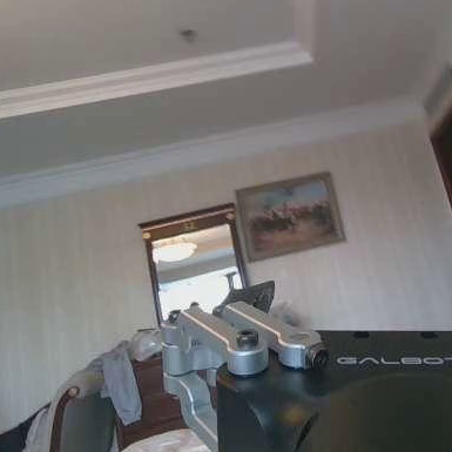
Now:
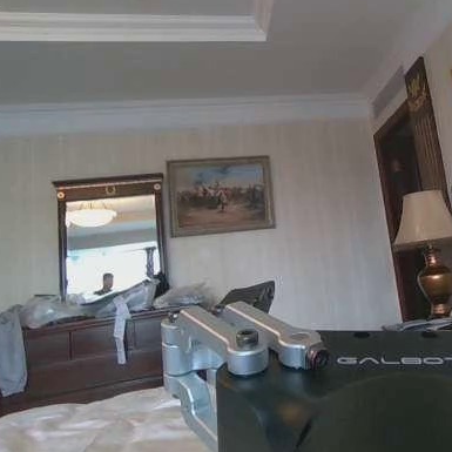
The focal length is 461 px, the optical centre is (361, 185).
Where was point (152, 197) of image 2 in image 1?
[227, 226]
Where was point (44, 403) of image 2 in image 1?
[161, 430]
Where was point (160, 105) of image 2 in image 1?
[222, 138]
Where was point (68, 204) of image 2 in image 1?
[153, 243]
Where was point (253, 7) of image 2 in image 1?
[295, 31]
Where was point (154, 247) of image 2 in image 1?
[234, 272]
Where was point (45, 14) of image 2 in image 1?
[113, 73]
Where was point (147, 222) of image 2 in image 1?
[226, 250]
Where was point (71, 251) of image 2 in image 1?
[162, 285]
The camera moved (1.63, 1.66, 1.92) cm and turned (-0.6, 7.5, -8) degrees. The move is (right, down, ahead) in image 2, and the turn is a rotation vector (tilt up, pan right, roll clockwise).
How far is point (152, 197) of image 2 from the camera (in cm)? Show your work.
Same point in image 1: (227, 226)
Lens distortion: small
Corrected for the turn = (227, 226) rotated by (0.6, -7.5, 8) degrees = (154, 199)
Shift in x = 154 - 152 = 2 px, too small to triangulate
Depth by eye ≈ 354.4 cm
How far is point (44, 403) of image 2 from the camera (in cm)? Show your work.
Same point in image 1: (161, 430)
Lens distortion: small
Corrected for the turn = (161, 430) rotated by (0.6, -7.5, 8) degrees = (51, 405)
Shift in x = 51 - 44 = 7 px, too small to triangulate
Depth by eye ≈ 269.5 cm
